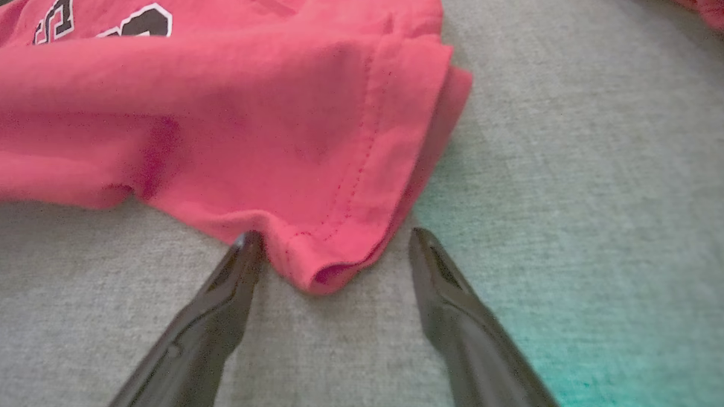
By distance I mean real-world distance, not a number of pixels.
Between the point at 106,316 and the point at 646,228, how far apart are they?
0.484ft

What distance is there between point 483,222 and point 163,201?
0.336ft

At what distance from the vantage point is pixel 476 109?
0.128 meters

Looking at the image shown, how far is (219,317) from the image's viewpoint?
76mm

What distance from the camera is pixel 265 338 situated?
90mm

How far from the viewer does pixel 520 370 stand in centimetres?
6.6

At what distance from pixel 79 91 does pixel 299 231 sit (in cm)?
8.1

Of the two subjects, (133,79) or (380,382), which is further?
(133,79)

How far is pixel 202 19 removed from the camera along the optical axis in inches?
6.75

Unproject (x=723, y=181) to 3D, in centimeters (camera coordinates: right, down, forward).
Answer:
(9.4, -0.6, 10.0)

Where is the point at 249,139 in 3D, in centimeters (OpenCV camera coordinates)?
(-3.4, -2.0, 11.0)

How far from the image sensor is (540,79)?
13.3 centimetres

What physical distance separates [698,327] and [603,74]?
0.283ft

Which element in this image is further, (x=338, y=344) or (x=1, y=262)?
(x=1, y=262)

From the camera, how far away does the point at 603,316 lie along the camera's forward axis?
85 millimetres

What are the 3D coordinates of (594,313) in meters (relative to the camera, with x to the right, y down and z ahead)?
(0.052, 0.025, 0.085)

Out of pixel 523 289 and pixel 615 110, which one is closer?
pixel 523 289

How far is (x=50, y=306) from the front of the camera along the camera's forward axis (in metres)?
0.104

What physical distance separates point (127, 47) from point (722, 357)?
16.7 centimetres

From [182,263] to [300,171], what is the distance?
4.5 cm

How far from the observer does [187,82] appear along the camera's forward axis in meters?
0.102
